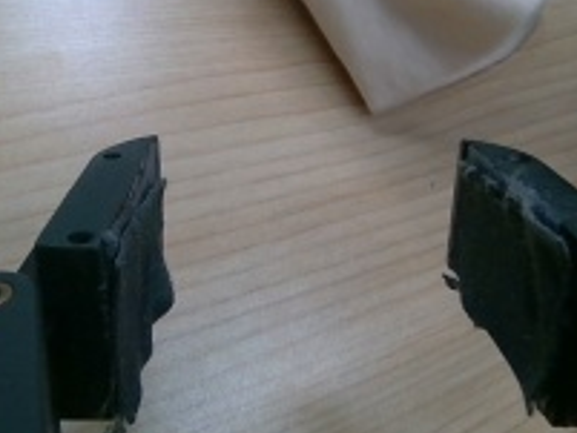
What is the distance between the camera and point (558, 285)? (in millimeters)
76 millimeters
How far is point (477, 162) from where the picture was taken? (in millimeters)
96 millimeters
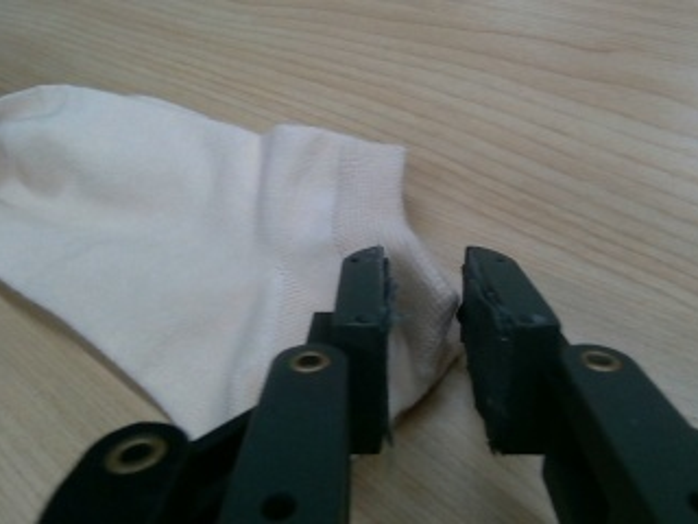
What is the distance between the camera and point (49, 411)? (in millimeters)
140 millimeters
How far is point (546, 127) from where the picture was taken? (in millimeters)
146 millimeters
